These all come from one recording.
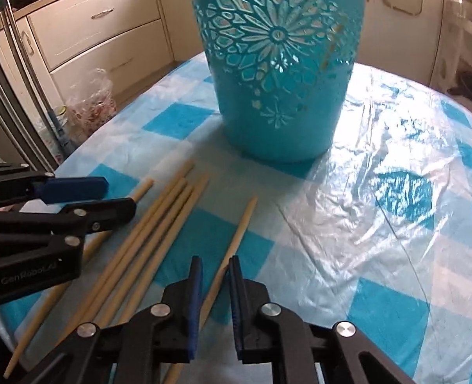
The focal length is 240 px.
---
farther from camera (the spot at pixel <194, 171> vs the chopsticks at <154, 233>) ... The spot at pixel <194, 171>.
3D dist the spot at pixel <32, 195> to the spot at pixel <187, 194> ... 10.9 cm.
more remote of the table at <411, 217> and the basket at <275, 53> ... The table.
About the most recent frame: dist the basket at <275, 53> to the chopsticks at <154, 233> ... 12.7 cm.
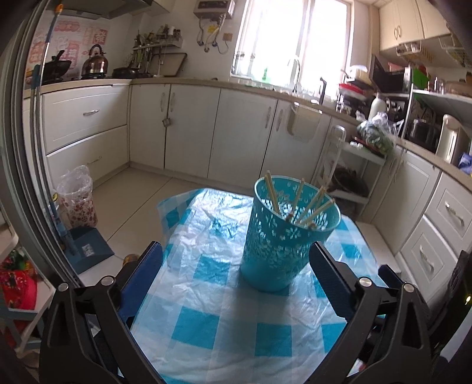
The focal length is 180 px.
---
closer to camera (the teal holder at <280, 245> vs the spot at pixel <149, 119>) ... The teal holder at <280, 245>.
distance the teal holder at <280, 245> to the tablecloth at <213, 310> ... 13.8 cm.
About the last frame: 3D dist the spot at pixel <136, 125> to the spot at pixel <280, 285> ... 144.5 cm.
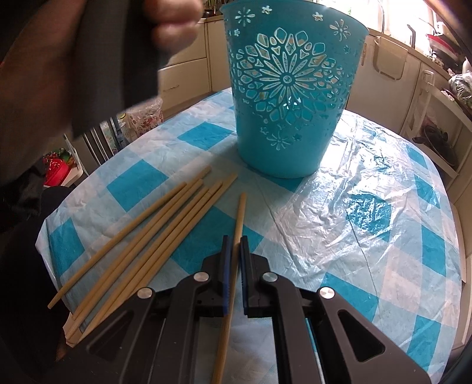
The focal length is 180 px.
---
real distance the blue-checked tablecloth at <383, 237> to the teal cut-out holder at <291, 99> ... 14.5 cm.
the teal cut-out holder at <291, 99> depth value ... 11.0 cm.
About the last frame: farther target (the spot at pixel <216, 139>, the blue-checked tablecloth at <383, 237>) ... The spot at pixel <216, 139>.
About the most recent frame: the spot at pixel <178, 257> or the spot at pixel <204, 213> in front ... The spot at pixel <178, 257>.
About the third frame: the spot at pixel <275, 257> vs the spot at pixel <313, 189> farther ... The spot at pixel <313, 189>.
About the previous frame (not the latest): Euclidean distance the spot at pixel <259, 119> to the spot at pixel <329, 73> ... 99.7 cm.
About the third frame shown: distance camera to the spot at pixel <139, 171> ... 18.1 cm.
